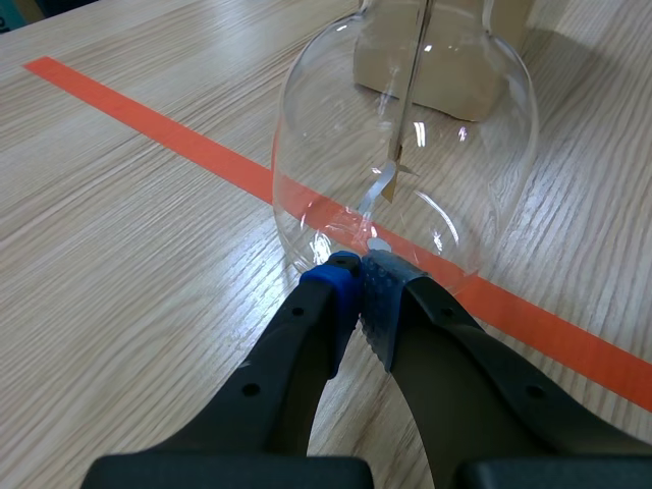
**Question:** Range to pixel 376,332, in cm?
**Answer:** 14.0 centimetres

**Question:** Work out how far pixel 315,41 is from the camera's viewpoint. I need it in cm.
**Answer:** 30.7 centimetres

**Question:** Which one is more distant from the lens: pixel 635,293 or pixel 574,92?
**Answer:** Pixel 574,92

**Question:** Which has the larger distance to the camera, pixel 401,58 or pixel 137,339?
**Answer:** Pixel 401,58

